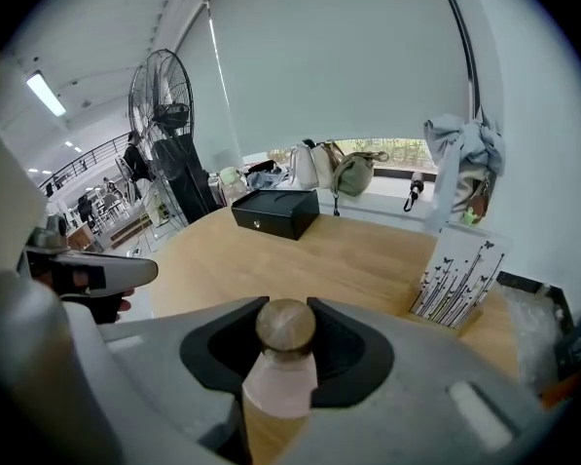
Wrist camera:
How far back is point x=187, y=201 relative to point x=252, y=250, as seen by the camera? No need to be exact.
39 inches
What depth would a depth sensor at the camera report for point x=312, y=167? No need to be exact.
30 inches
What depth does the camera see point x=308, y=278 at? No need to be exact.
10 inches
